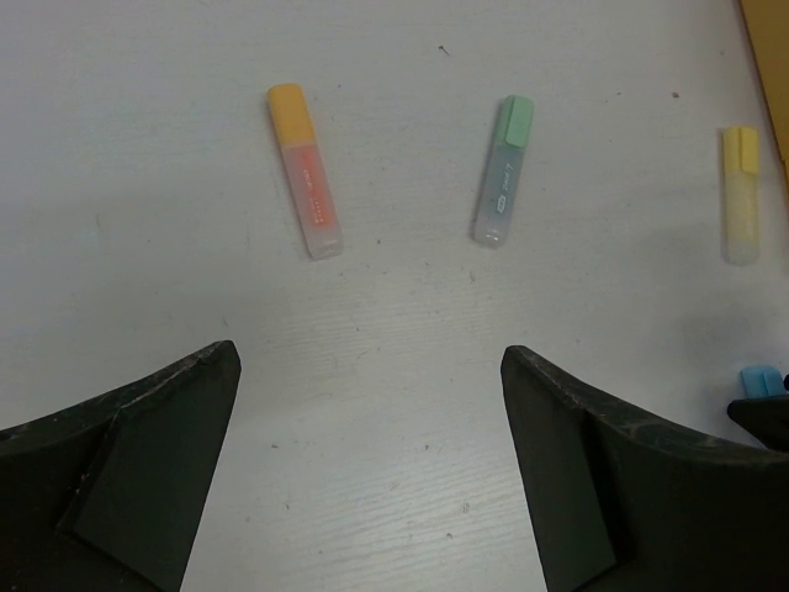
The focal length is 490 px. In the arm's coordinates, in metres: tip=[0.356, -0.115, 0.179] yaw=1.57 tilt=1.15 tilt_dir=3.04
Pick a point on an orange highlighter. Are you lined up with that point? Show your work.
Orange highlighter: pixel (291, 120)
Spot straight below the gripper: (320, 389)
Gap right in the picture ≈ -0.027 m
Gap up in the picture ≈ 0.169 m
Picture right, in the arm's axes = (cos(yaw), sin(yaw)) = (cos(1.57), sin(1.57)) = (0.001, 1.000)
Picture up, in the arm's axes = (-sin(yaw), cos(yaw)) = (-1.000, 0.001)
Move = gap right × picture right + gap up × picture up = -0.027 × (0.001, 1.000) + 0.169 × (-1.000, 0.001) = (-0.169, -0.027) m
New position = tip + move = (0.356, -0.115) + (-0.169, -0.027) = (0.187, -0.142) m
Distance to move = √((-0.169)² + (-0.027)²) = 0.171 m
Lined up (within 0.02 m)? 0.171 ≥ 0.02, so no
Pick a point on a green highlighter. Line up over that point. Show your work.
Green highlighter: pixel (513, 123)
Spot straight below the gripper: (320, 389)
Gap right in the picture ≈ 0.129 m
Gap up in the picture ≈ 0.189 m
Picture right, in the arm's axes = (cos(yaw), sin(yaw)) = (cos(1.57), sin(1.57)) = (0.001, 1.000)
Picture up, in the arm's axes = (-sin(yaw), cos(yaw)) = (-1.000, 0.001)
Move = gap right × picture right + gap up × picture up = 0.129 × (0.001, 1.000) + 0.189 × (-1.000, 0.001) = (-0.189, 0.129) m
New position = tip + move = (0.356, -0.115) + (-0.189, 0.129) = (0.167, 0.014) m
Distance to move = √((-0.189)² + 0.129²) = 0.229 m
Lined up to begin with (within 0.02 m)? 0.229 ≥ 0.02, so no
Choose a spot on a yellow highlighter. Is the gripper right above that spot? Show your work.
Yellow highlighter: pixel (741, 141)
Spot straight below the gripper: (320, 389)
Gap right in the picture ≈ 0.330 m
Gap up in the picture ≈ 0.202 m
Picture right, in the arm's axes = (cos(yaw), sin(yaw)) = (cos(1.57), sin(1.57)) = (0.001, 1.000)
Picture up, in the arm's axes = (-sin(yaw), cos(yaw)) = (-1.000, 0.001)
Move = gap right × picture right + gap up × picture up = 0.330 × (0.001, 1.000) + 0.202 × (-1.000, 0.001) = (-0.202, 0.330) m
New position = tip + move = (0.356, -0.115) + (-0.202, 0.330) = (0.154, 0.215) m
Distance to move = √((-0.202)² + 0.330²) = 0.387 m
Lined up (within 0.02 m)? 0.387 ≥ 0.02, so no
